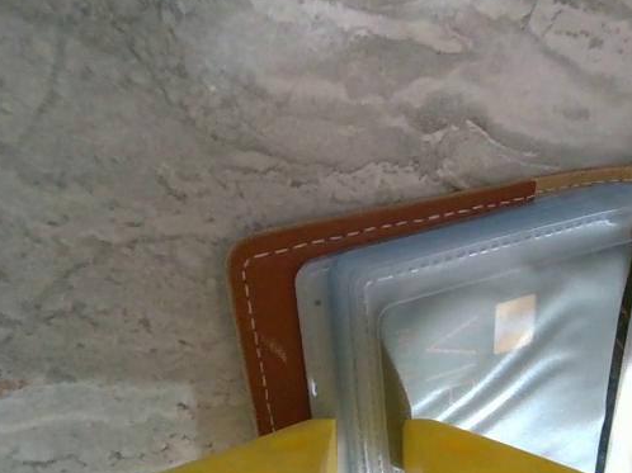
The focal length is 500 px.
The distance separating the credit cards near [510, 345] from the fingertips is 35mm.
